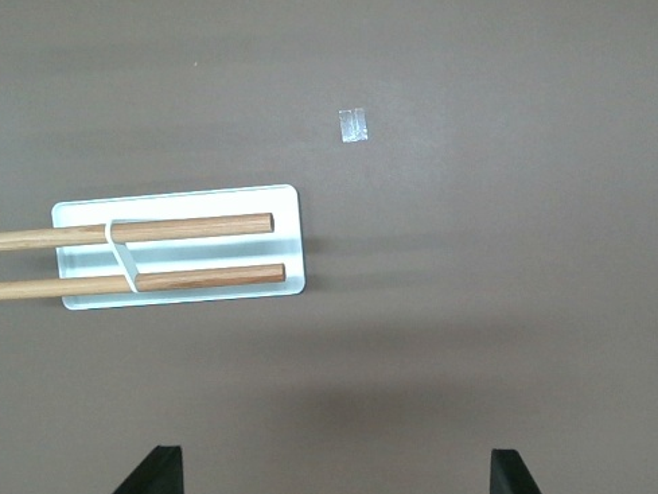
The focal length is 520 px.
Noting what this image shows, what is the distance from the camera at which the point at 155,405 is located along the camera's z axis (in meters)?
0.534

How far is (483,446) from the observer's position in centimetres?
50.4

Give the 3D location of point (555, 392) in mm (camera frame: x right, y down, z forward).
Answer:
(224, 144, 494)

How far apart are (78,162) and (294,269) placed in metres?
0.234

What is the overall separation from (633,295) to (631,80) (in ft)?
0.673

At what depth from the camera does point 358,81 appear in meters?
0.497

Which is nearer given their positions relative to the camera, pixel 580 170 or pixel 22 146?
pixel 580 170

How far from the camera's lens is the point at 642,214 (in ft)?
1.565

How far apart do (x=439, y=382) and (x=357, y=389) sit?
8.1 cm

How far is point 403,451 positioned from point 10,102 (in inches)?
20.23

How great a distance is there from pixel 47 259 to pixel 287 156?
0.259 m

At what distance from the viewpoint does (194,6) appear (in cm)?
50.9

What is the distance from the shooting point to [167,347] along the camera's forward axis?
52.9 centimetres

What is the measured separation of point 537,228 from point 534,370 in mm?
140

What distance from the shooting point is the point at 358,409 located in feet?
1.686

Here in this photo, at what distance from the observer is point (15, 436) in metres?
0.550

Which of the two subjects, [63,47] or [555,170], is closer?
[555,170]

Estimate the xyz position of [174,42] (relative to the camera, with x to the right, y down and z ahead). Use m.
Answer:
(-0.146, -0.194, 0.513)

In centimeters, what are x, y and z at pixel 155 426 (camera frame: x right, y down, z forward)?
(-17.4, 18.1, 53.5)

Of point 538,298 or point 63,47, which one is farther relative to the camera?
point 63,47

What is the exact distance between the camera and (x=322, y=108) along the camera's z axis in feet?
1.646
